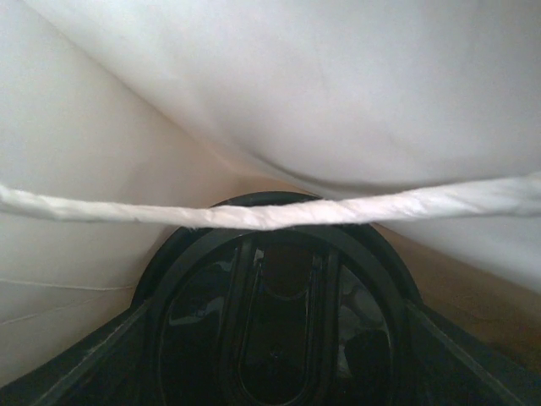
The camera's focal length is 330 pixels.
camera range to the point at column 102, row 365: 6.0 cm.
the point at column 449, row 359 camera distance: 6.0 cm.
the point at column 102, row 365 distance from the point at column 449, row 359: 6.3 cm.
